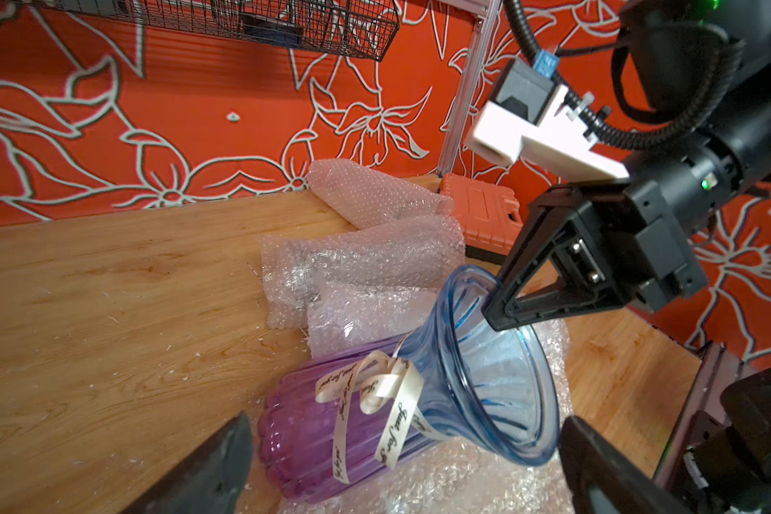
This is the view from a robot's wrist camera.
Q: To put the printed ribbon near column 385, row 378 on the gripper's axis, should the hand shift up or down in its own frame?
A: You'd move down.
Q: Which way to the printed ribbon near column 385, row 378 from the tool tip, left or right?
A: Going by the photo, left.
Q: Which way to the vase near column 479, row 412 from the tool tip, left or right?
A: Going by the photo, right.
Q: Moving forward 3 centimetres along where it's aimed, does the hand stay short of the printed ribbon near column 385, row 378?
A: Yep
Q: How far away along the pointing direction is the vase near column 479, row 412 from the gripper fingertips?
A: About 3.1 centimetres, forward only.
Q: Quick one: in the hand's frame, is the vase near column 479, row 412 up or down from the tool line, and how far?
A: Move the gripper 3.2 centimetres down.
